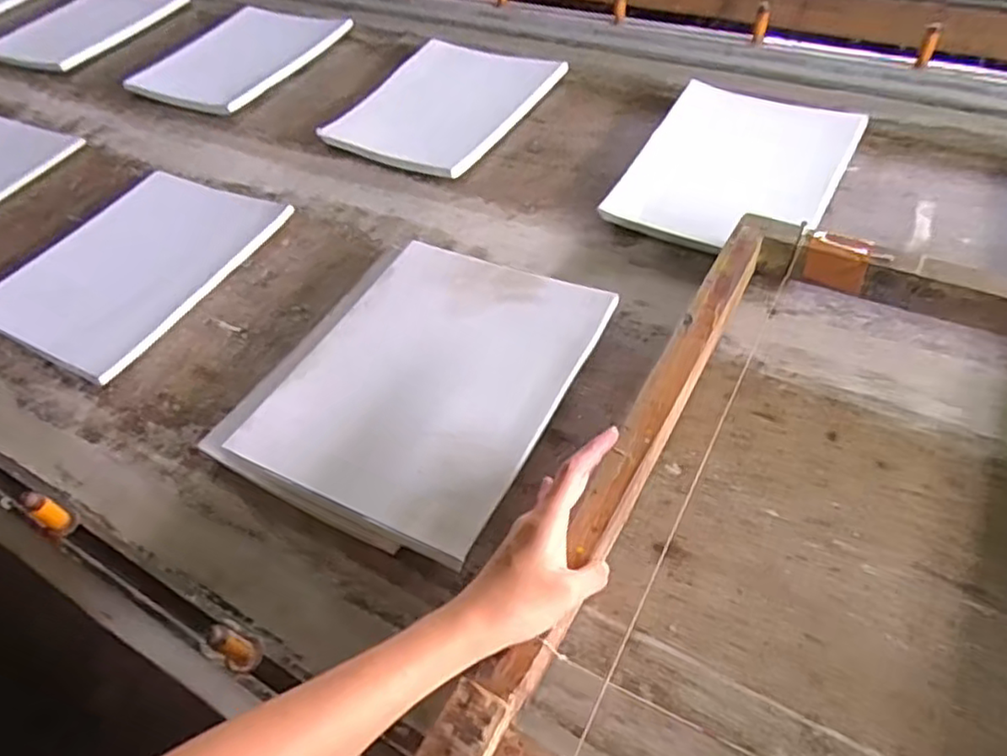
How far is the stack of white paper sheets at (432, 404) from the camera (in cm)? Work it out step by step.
Edge pixels: (480, 258), (321, 519)
Actual size ≈ 25.6 cm
Size in the image = √((480 - 321)² + (519 - 258)²) = 306 px
Focal length ≈ 670 px
Depth = focal length × actual size / size in the image = 670 × 25.6 / 306 = 56.1 cm
